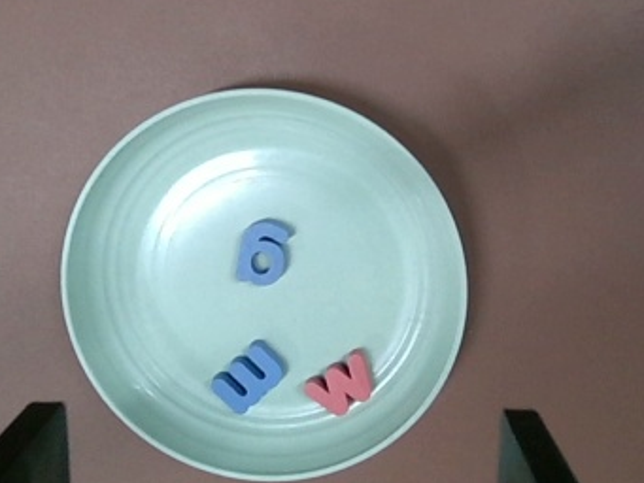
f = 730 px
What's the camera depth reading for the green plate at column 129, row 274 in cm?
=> 38.3 cm.
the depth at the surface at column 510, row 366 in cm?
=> 38.7 cm.
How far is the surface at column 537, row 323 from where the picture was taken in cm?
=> 38.0 cm.
